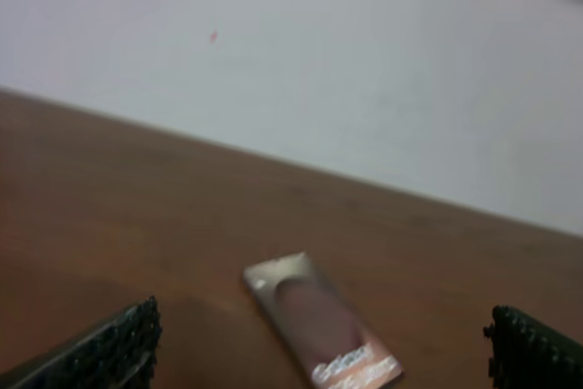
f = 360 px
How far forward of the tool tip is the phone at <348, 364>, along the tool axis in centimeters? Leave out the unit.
13.1
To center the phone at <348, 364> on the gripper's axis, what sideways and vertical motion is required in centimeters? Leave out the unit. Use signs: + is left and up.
[-1.3, -17.6]
